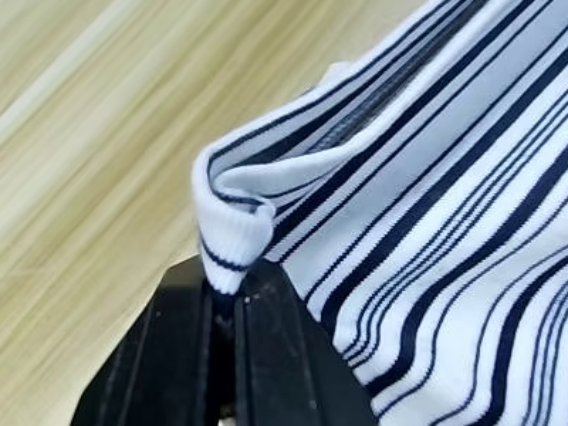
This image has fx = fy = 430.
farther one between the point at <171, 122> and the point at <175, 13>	the point at <175, 13>
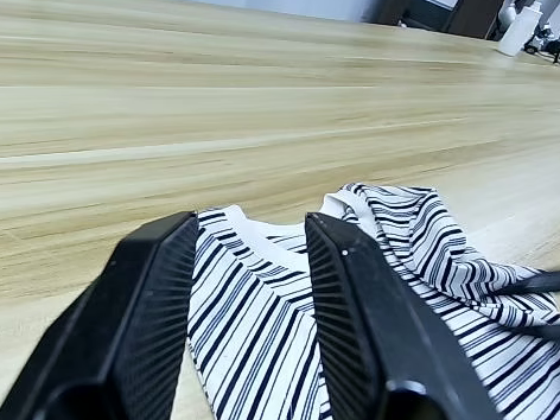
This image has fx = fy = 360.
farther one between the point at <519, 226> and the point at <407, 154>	the point at <407, 154>
